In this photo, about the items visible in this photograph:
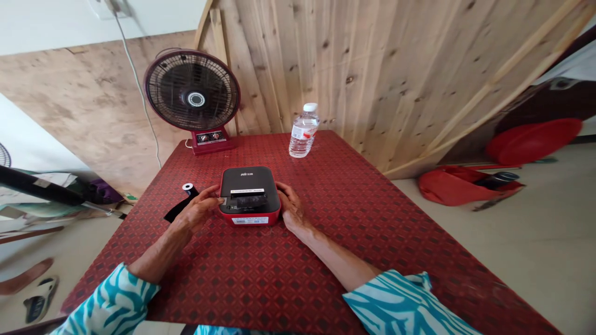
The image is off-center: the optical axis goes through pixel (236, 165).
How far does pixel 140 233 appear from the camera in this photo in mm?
363

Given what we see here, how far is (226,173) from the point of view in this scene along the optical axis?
372 millimetres

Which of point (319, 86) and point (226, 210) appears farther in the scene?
point (319, 86)

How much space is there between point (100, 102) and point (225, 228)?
939mm

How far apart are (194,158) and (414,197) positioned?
178.5 centimetres

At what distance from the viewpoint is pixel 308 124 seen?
423 mm

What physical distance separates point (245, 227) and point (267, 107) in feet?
2.29

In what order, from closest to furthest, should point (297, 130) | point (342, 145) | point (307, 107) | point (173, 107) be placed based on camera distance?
point (307, 107)
point (297, 130)
point (173, 107)
point (342, 145)

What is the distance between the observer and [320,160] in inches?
20.22

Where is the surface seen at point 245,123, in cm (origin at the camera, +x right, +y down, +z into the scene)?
(4.7, -30.0, 79.8)

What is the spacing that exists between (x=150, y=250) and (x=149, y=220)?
17.1 centimetres

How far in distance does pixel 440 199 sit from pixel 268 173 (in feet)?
5.42

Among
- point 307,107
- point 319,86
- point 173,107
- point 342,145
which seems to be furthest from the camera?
point 319,86

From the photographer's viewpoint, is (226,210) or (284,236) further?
(284,236)

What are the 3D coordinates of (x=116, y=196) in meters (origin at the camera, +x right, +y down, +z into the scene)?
(-1.012, 0.343, 1.254)

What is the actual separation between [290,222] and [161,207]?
34.6 cm

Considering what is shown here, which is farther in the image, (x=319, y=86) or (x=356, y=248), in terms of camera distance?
(x=319, y=86)

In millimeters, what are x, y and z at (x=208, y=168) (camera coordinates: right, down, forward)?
(-102, 14, 540)

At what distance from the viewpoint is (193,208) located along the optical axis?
0.27 meters

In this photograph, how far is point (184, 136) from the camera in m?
0.85

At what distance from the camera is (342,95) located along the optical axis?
0.71 meters

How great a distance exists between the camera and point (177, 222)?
26.4cm

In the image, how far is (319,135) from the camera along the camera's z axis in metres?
0.64
